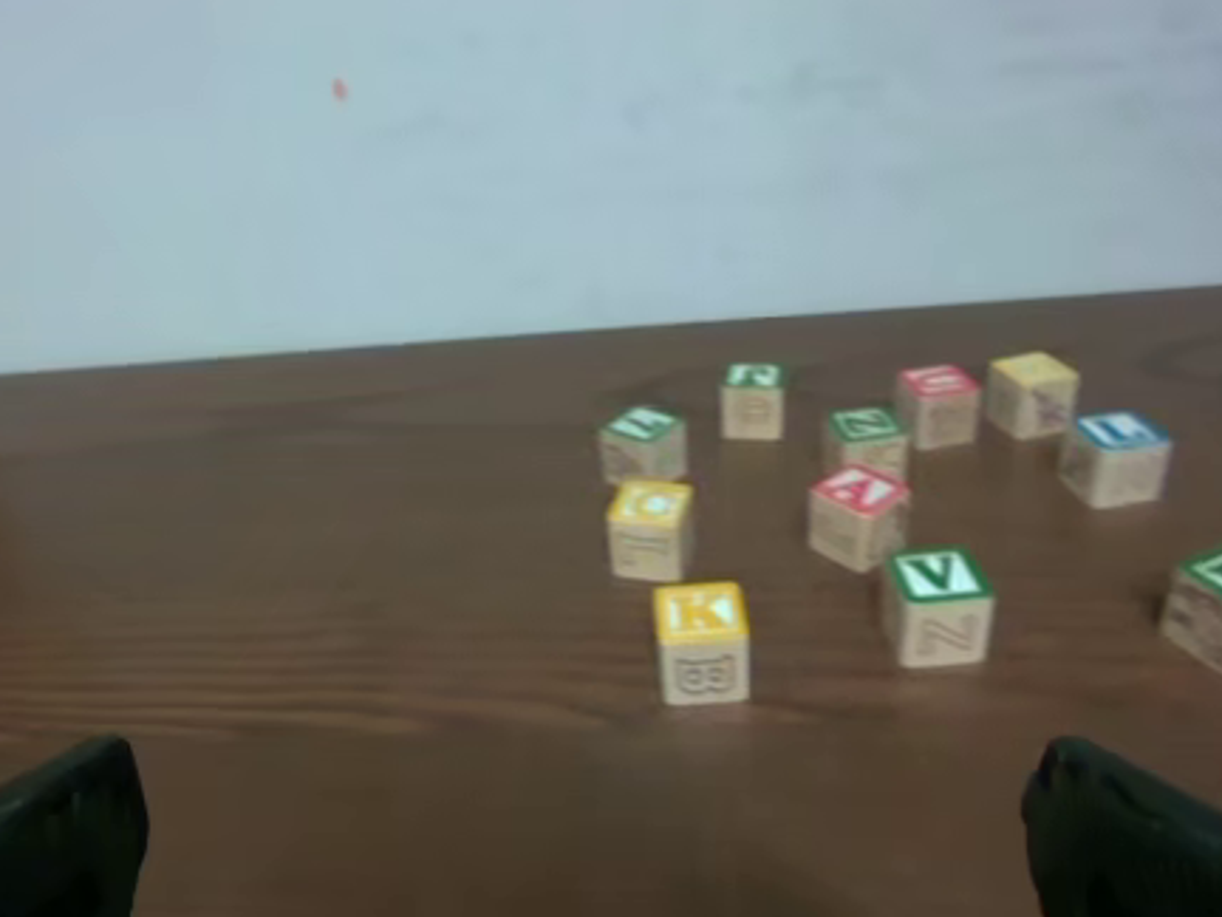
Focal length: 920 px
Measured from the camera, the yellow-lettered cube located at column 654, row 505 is 15 in away.
